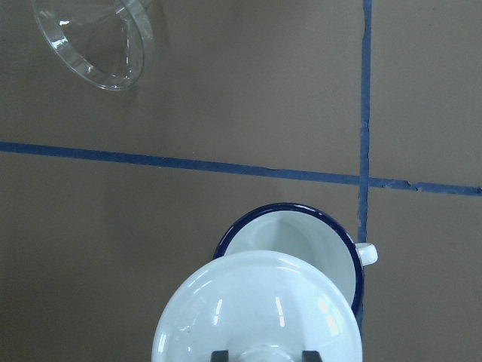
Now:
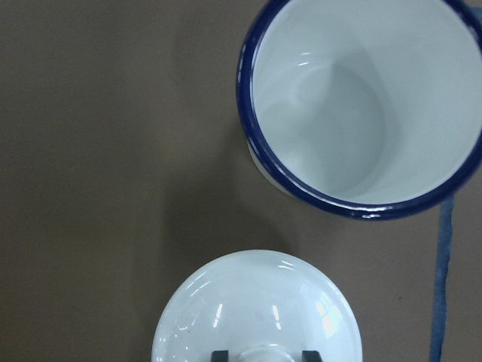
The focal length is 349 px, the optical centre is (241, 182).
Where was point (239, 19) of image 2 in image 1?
[214, 192]
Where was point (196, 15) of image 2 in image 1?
[185, 190]
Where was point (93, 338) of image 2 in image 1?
out of view
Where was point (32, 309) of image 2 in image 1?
out of view
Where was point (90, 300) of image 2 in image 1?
out of view
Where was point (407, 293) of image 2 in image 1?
out of view
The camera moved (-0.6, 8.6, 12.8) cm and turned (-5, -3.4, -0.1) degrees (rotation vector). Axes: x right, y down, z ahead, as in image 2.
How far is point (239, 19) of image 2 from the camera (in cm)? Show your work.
Match in image 1: (214, 192)
Lens distortion: small
Without the rotation = (214, 192) rotated by (5, 3.4, 0.1) degrees = (235, 161)
Disparity in y = 161 - 19 = 142 px
Pixels from centre = 161 - 182 = -21 px
Depth = (focal length × move down - pixels from centre × move ahead) / disparity = (349 × 8.6 - (-21) × 12.8) / 142 = (3001.4 - (-268.8)) / 142 = 3270.2 / 142 = 23.0 cm
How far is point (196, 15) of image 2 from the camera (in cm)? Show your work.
Match in image 1: (185, 190)
Lens distortion: small
Without the rotation = (185, 190) rotated by (5, 3.4, 0.1) degrees = (206, 159)
Disparity in y = 159 - 15 = 144 px
Pixels from centre = 159 - 182 = -23 px
Depth = (focal length × move down - pixels from centre × move ahead) / disparity = (349 × 8.6 - (-23) × 12.8) / 144 = (3001.4 - (-294.4)) / 144 = 3295.8 / 144 = 22.9 cm
